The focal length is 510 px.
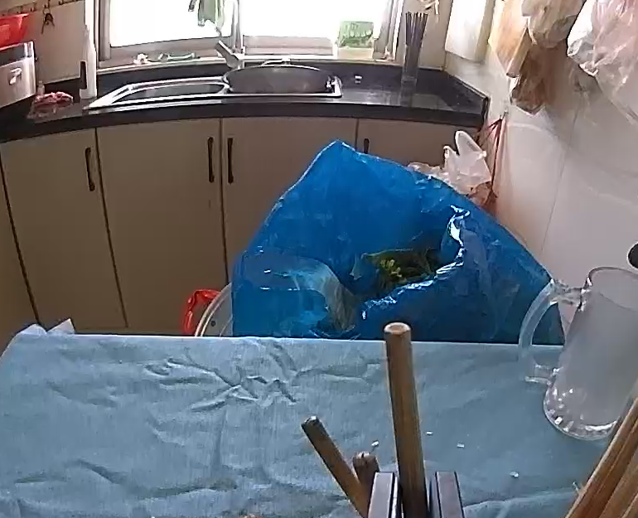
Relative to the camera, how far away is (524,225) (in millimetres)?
1038

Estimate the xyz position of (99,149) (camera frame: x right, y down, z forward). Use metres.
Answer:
(-0.636, -0.333, 1.359)

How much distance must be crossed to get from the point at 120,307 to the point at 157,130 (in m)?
0.60

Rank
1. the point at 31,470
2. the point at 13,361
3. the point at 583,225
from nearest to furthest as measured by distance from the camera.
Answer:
the point at 31,470, the point at 13,361, the point at 583,225

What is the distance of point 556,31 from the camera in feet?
2.44

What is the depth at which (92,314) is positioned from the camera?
1621 mm

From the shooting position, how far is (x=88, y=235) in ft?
4.87

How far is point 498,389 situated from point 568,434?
87 mm

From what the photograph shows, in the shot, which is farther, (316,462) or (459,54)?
(459,54)

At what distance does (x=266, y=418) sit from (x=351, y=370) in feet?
0.34

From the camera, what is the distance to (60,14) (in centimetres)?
162.6

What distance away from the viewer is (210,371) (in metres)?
0.49

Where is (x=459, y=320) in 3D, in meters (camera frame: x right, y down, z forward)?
(0.170, 0.073, 0.598)

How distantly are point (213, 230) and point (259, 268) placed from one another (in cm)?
81.9

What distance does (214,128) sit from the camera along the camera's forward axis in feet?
4.42

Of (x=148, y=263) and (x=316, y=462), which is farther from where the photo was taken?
(x=148, y=263)

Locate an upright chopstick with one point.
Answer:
(406, 414)

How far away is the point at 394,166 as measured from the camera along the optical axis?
0.75 meters
